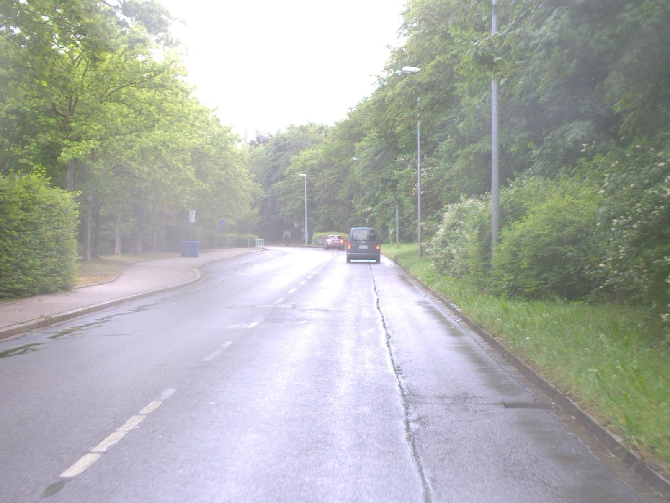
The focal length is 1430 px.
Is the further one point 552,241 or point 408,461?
point 552,241

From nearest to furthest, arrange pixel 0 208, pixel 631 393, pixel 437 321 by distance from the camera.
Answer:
pixel 631 393 → pixel 437 321 → pixel 0 208

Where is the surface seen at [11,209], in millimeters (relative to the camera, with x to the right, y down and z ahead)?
(-6528, -842, 29032)

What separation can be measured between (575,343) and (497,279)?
12.4 meters

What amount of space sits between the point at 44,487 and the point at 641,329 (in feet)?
29.6

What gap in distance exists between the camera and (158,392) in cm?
1323

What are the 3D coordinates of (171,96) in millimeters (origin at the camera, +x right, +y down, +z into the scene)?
(-5843, -5518, 51513)

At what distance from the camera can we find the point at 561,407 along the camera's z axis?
1286 centimetres

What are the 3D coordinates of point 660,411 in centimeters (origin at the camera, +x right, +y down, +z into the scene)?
(230, 113, 1015)

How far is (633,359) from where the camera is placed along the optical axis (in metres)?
12.7

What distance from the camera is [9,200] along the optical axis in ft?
94.5

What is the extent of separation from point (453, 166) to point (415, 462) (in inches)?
2205

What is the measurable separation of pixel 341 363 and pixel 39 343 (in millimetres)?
5781

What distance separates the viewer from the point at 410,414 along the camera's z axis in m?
12.1

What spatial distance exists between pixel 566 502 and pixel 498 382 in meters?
6.50

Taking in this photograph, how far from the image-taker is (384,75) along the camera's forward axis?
76579 mm

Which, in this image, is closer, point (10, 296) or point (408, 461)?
point (408, 461)

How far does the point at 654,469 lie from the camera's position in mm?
8879

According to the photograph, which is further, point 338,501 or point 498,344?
point 498,344

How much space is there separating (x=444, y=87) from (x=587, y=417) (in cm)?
4771

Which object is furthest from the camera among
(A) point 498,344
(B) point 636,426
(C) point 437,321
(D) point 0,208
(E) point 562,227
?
(D) point 0,208

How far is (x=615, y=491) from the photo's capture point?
8.63m

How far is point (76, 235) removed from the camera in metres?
34.6
